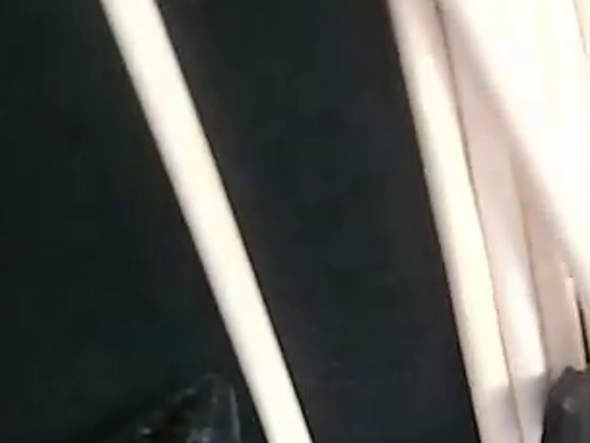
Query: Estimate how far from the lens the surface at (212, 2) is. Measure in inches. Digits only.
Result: 5
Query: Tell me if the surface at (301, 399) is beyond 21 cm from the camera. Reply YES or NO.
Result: NO
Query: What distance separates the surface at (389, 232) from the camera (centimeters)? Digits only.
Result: 12
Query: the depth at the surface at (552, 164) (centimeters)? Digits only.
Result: 12
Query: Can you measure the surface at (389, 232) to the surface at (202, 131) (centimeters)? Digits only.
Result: 3
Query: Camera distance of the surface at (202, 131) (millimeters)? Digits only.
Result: 119
